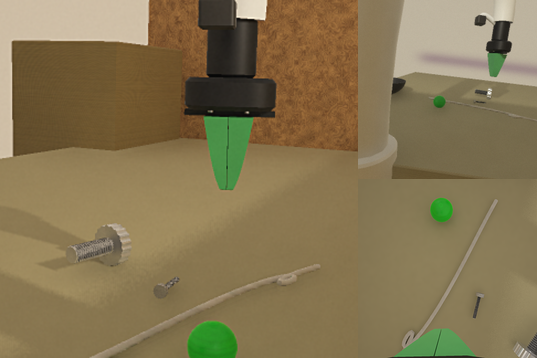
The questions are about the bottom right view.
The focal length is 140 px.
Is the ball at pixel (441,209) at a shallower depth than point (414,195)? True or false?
true
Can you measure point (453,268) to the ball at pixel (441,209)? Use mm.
around 98 mm
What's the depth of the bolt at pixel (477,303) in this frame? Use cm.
around 24.4 cm
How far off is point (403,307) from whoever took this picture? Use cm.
around 25.7 cm
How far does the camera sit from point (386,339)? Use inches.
around 10.1 in
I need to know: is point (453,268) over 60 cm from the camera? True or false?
false
